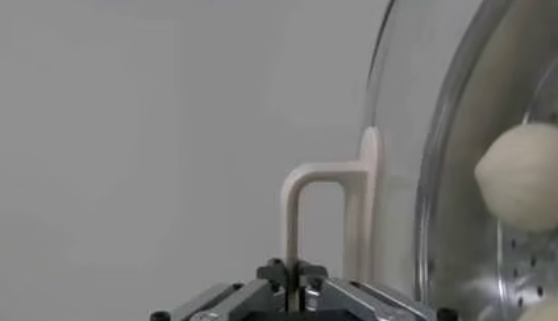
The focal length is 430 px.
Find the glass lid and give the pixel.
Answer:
(461, 80)

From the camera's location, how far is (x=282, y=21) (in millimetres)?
546

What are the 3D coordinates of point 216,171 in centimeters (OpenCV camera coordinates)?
(-8.3, 1.5, 57.1)

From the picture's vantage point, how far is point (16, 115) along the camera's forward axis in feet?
1.83

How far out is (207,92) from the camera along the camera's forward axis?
558mm

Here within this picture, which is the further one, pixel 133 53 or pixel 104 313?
pixel 104 313

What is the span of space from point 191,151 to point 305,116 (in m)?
0.16

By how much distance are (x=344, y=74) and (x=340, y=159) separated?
0.11 meters

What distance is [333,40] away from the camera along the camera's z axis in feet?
1.80

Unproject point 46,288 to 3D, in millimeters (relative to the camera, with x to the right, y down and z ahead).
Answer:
(-328, 180, 593)

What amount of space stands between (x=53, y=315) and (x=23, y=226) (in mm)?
134

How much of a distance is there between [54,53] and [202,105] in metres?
0.20

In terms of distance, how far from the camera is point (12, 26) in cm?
54.5

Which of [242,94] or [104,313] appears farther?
[104,313]

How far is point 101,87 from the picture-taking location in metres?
0.56

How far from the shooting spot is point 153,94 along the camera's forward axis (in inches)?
21.96

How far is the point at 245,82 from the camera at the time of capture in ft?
1.82
